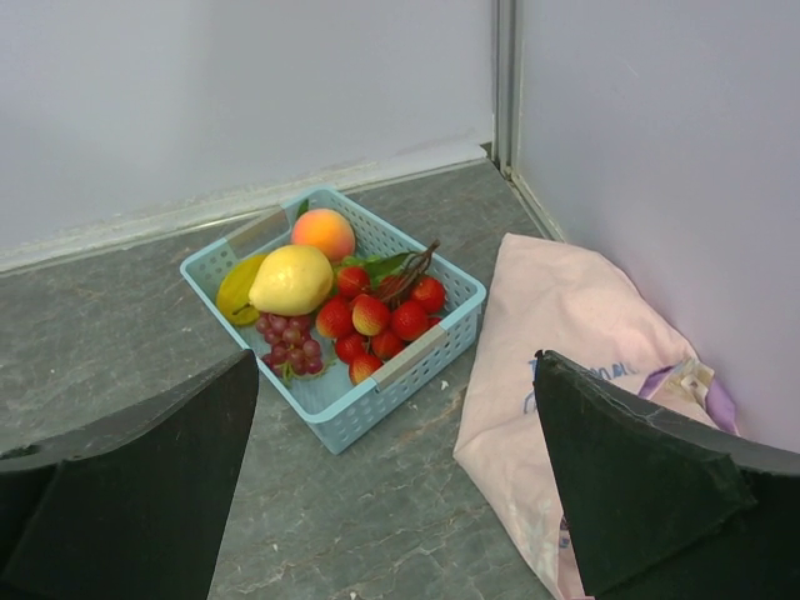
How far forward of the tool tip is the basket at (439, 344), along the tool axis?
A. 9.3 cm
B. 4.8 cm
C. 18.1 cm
C
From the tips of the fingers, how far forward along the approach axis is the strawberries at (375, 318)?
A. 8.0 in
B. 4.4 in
A
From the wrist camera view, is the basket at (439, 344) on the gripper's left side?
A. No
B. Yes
A
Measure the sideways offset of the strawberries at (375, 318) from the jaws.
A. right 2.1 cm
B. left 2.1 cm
B
